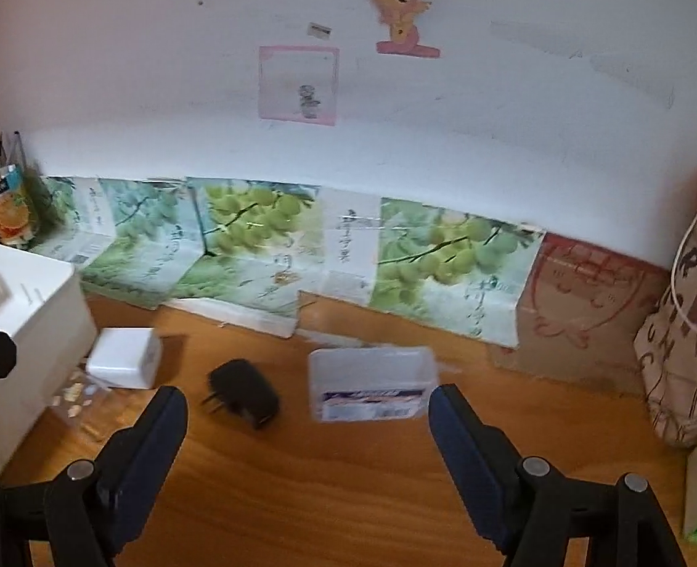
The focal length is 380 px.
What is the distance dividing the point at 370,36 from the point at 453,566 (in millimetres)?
388

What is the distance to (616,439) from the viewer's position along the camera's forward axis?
0.855 feet

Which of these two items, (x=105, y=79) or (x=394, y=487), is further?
(x=105, y=79)

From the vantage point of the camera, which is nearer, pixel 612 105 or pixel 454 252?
pixel 612 105

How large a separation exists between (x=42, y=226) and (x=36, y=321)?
0.383 m

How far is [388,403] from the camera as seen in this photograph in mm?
259

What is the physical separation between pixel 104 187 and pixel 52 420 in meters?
0.309

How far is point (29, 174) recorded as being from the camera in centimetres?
44.0

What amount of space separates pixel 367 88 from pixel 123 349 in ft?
0.993

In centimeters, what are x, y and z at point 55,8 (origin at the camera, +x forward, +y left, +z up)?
(26.1, 33.7, 33.8)

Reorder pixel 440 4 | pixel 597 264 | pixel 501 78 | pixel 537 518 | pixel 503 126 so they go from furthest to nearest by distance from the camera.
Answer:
pixel 597 264, pixel 503 126, pixel 501 78, pixel 440 4, pixel 537 518

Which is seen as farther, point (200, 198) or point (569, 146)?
point (200, 198)

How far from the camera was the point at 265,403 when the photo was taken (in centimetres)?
26.6

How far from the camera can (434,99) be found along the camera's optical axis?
27.7 centimetres

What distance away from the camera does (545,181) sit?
0.954ft

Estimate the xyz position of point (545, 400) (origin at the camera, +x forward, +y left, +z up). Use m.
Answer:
(0.297, -0.178, -0.102)

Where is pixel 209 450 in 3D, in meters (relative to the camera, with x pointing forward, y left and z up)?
(0.253, 0.102, -0.126)

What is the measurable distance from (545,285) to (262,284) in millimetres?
297

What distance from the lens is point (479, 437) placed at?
0.279 feet

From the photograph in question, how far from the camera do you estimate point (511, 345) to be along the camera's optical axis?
342mm

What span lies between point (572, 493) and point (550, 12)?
0.304 m

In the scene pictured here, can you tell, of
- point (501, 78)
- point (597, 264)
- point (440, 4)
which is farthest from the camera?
point (597, 264)

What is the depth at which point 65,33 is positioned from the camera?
0.932 ft
